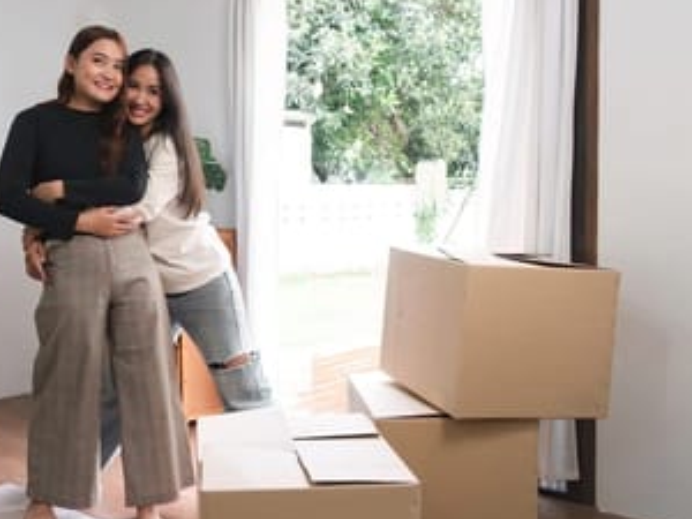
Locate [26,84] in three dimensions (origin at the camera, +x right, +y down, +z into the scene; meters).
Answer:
(-1.43, -0.80, 4.34)

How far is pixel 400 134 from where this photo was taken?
11.6 feet

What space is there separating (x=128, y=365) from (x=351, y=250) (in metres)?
1.29

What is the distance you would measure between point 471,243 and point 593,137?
0.59 m

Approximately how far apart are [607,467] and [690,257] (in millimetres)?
697

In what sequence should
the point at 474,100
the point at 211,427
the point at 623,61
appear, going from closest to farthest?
1. the point at 211,427
2. the point at 623,61
3. the point at 474,100

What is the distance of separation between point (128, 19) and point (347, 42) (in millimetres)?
1287

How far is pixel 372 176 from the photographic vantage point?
366cm

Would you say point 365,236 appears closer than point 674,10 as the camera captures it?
No

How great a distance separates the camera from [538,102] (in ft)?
9.07

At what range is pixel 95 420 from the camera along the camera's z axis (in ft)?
8.81

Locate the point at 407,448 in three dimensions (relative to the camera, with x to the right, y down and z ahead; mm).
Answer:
(162, 487, 2339)

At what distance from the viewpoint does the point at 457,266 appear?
2.25 meters

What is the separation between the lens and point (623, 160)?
259 cm

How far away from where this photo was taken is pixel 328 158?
12.5 feet

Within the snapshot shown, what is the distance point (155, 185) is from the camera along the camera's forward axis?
9.01 ft

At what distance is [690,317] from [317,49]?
2.04m

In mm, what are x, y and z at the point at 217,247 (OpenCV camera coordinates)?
(-395, -38, 2943)

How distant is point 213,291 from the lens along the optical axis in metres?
2.90

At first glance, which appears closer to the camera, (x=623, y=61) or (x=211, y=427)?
(x=211, y=427)

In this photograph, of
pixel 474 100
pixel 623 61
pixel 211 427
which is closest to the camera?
pixel 211 427

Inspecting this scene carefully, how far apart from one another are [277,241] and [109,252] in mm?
1176

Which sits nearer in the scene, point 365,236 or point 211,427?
point 211,427
